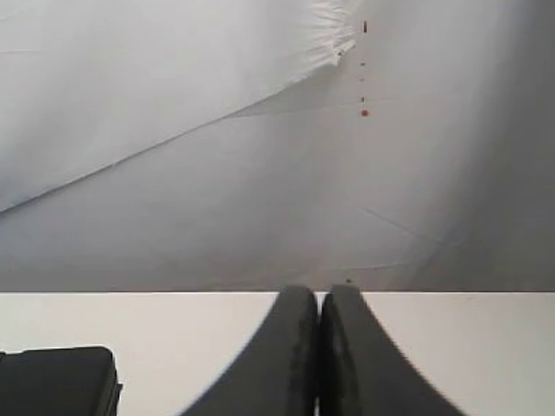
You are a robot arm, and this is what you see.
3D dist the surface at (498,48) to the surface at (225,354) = 56.0cm.
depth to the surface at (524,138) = 93.3cm.
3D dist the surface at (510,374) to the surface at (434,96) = 45.7cm.
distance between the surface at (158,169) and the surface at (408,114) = 34.9cm.
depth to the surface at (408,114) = 92.6cm.
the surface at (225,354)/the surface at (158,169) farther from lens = The surface at (158,169).
